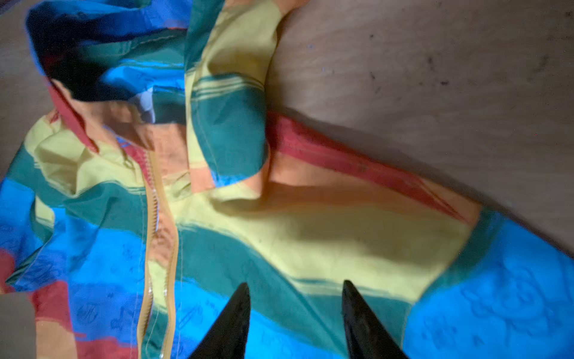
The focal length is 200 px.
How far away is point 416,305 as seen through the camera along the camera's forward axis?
0.387 feet

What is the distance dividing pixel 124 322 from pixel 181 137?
0.205 meters

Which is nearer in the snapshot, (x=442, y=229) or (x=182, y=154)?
(x=442, y=229)

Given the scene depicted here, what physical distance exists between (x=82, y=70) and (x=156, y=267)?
0.583 ft

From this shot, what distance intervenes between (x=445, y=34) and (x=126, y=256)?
311mm

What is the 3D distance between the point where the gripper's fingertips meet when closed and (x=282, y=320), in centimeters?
7.1

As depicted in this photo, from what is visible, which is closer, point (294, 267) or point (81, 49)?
point (294, 267)

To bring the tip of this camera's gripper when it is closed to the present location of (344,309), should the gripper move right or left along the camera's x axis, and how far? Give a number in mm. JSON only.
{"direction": "right", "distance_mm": 23}

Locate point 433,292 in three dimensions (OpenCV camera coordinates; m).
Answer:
(0.084, 0.060, 0.114)

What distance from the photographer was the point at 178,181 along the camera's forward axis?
0.159 meters

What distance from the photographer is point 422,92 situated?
0.380 feet

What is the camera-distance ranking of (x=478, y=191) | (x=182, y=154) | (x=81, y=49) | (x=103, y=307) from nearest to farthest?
(x=478, y=191)
(x=182, y=154)
(x=81, y=49)
(x=103, y=307)

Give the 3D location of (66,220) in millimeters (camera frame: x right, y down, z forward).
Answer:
(-255, 45, 234)

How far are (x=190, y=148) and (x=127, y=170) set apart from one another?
9.0 cm

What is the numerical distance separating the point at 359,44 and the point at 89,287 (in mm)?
344

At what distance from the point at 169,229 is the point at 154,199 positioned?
0.096 ft

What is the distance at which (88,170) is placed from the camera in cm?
19.2

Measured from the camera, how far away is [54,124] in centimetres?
20.5

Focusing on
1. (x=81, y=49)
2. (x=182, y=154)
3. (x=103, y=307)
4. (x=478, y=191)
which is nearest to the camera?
(x=478, y=191)

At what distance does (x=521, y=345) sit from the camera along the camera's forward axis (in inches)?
4.09

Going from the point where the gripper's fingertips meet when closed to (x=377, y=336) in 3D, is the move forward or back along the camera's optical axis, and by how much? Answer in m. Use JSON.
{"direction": "back", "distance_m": 0.031}

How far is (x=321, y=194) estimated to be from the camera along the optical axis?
130 mm

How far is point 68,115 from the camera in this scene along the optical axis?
165 mm

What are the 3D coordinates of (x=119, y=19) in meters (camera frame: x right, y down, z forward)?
(-0.140, -0.124, 0.168)

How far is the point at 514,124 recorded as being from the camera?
102 millimetres

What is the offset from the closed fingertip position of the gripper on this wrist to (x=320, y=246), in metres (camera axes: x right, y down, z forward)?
(0.020, -0.013, 0.022)

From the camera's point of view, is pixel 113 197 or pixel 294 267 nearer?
pixel 294 267
